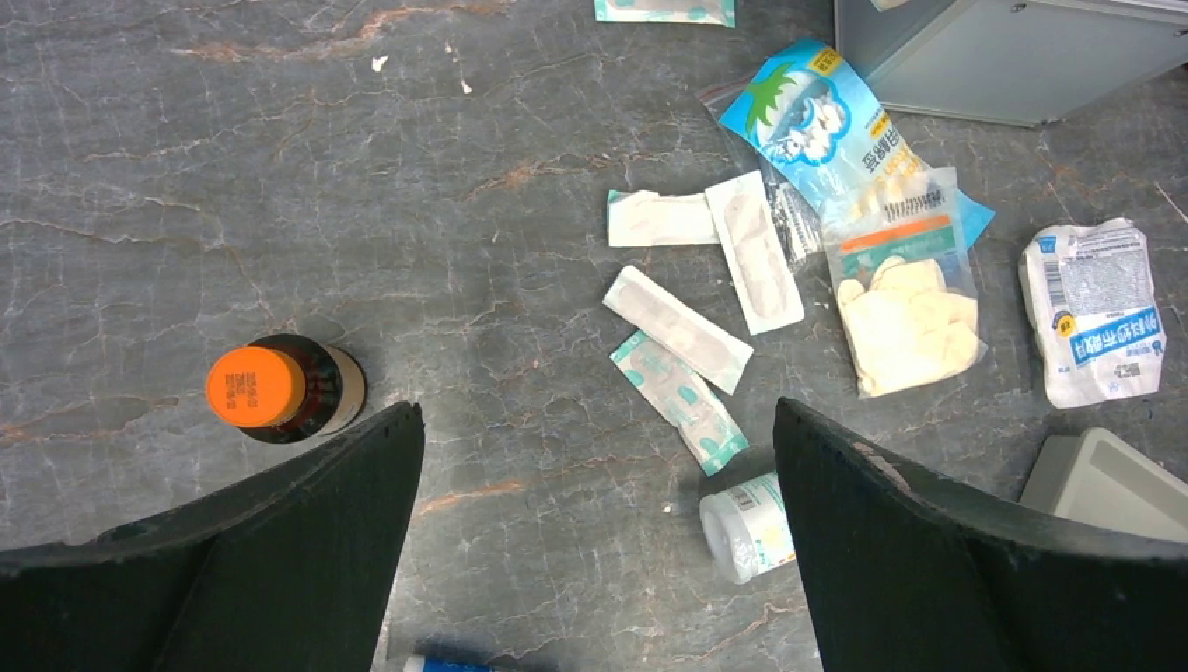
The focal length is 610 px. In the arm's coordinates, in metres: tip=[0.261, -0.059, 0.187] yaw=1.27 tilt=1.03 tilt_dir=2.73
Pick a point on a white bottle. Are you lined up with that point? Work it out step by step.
White bottle: at (744, 521)
Going straight down, the gripper lands at: (538, 418)
Offset right in the picture ≈ 0.096 m
Offset up in the picture ≈ -0.051 m
Picture right, in the arm's axes = (cos(yaw), sin(yaw)) = (cos(1.27), sin(1.27)) = (0.296, 0.955)
Picture up, in the arm's axes = (-sin(yaw), cos(yaw)) = (-0.955, 0.296)
Move = offset right × picture right + offset up × picture up = 0.096 × (0.296, 0.955) + (-0.051) × (-0.955, 0.296) = (0.077, 0.077) m
New position = tip + move = (0.261, -0.059) + (0.077, 0.077) = (0.338, 0.018) m
Length of the move = √(0.077² + 0.077²) = 0.109 m
Lined up (within 0.02 m)? 0.109 ≥ 0.02, so no
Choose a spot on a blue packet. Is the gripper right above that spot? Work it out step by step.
Blue packet: at (810, 118)
Going straight down, the gripper lands at: (538, 418)
Offset right in the picture ≈ 0.146 m
Offset up in the picture ≈ 0.165 m
Picture right, in the arm's axes = (cos(yaw), sin(yaw)) = (cos(1.27), sin(1.27)) = (0.296, 0.955)
Picture up, in the arm's axes = (-sin(yaw), cos(yaw)) = (-0.955, 0.296)
Move = offset right × picture right + offset up × picture up = 0.146 × (0.296, 0.955) + 0.165 × (-0.955, 0.296) = (-0.114, 0.188) m
New position = tip + move = (0.261, -0.059) + (-0.114, 0.188) = (0.147, 0.129) m
Length of the move = √((-0.114)² + 0.188²) = 0.220 m
Lined up (within 0.02 m)? 0.220 ≥ 0.02, so no
